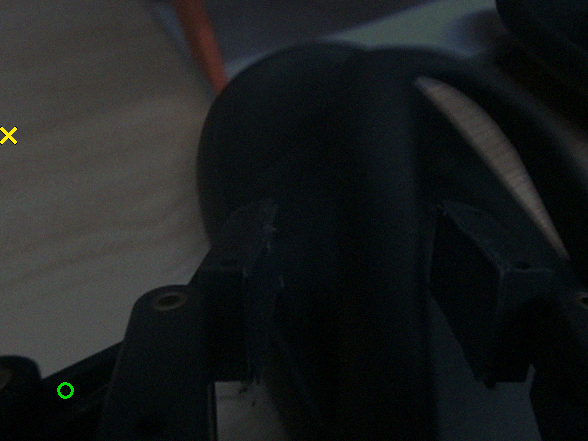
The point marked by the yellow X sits 8.0 in from the camera.
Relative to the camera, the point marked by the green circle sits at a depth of 2.5 in.
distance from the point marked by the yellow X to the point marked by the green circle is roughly 7.4 in
